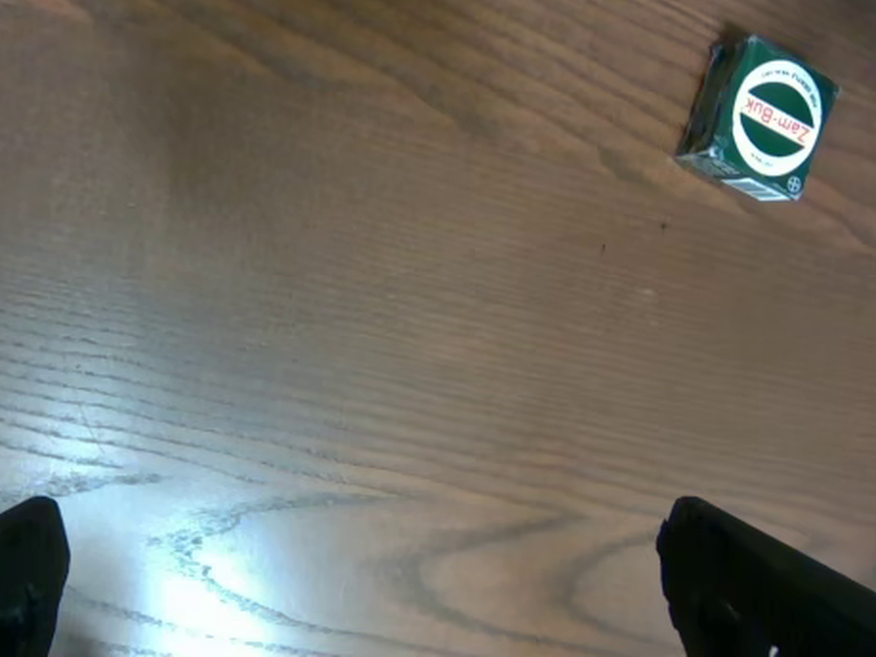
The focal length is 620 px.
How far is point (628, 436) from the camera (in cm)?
34.2
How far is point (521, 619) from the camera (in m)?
0.34
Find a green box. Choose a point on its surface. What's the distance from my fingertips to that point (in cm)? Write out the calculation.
Where the fingertips would meet: pixel (352, 534), depth ≈ 9.5 cm
Green box: pixel (766, 100), depth ≈ 30.6 cm
Forward = object depth - fingertip depth = 30.6 - 9.5 = 21.1 cm
Right of the fingertips ≈ 20.5 cm
Down from the fingertips ≈ -14.1 cm
Straight-line distance = sqrt(forward^2 + right^2 + down^2) = sqrt(21.1^2 + 20.5^2 + (-14.1)^2) = 32.6 cm
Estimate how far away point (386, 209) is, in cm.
28.8
